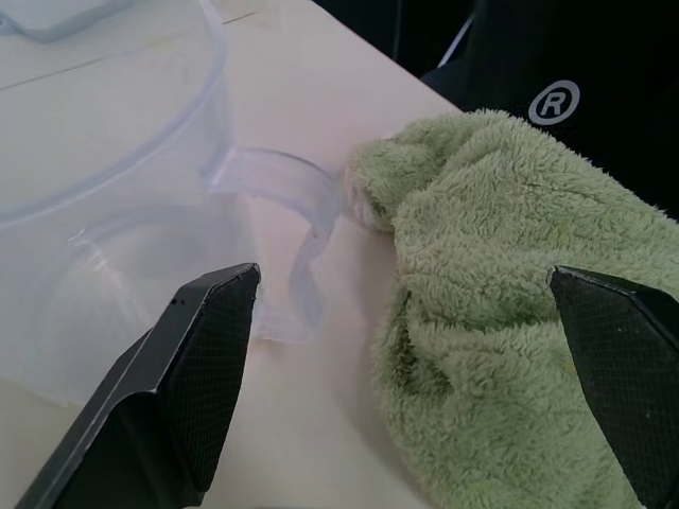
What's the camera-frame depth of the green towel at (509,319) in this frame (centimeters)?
About 12.3 centimeters.
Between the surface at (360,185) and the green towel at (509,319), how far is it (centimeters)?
About 8.9 centimeters.
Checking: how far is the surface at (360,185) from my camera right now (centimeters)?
About 18.5 centimeters.
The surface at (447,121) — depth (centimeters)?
About 17.8 centimeters.
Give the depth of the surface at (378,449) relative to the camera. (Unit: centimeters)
About 14.4 centimeters.
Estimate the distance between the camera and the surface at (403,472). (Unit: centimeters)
About 14.0 centimeters.
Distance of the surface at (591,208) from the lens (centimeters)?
About 13.3 centimeters.
